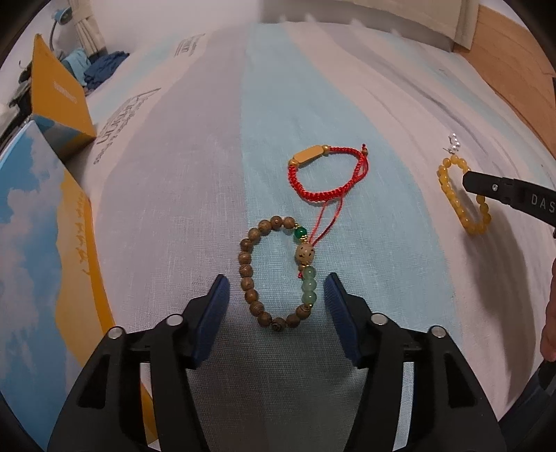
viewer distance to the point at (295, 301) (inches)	5
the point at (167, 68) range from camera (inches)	17
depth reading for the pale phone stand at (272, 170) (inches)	Not found
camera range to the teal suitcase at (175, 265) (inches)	No teal suitcase visible
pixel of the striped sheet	(195, 194)
